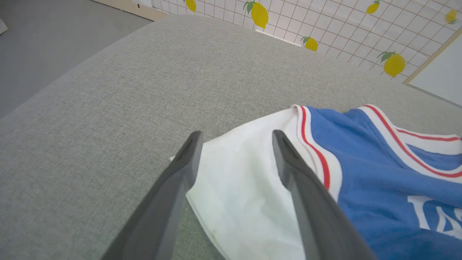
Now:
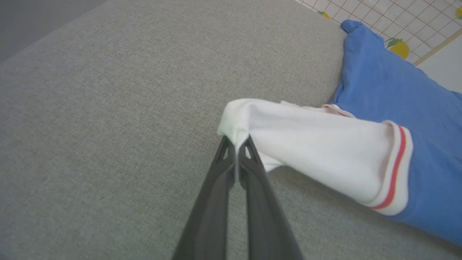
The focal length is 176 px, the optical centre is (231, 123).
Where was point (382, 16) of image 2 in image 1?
[370, 32]
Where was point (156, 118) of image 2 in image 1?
[97, 235]
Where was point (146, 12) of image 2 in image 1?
[103, 81]
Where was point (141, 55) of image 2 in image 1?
[88, 141]
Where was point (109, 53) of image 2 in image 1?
[51, 144]
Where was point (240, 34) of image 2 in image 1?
[211, 93]
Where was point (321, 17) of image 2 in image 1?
[304, 53]
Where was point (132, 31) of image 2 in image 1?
[82, 109]
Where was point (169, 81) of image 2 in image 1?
[119, 174]
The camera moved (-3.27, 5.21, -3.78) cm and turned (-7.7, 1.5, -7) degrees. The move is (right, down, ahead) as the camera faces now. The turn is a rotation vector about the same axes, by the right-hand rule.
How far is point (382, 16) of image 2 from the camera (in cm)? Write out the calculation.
Same point in image 1: (370, 32)
Lens distortion: too large to triangulate
Estimated depth ≈ 64.5 cm
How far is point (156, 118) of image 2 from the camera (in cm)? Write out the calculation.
Same point in image 1: (97, 235)
Lens distortion: too large to triangulate
Estimated depth ≈ 15.4 cm
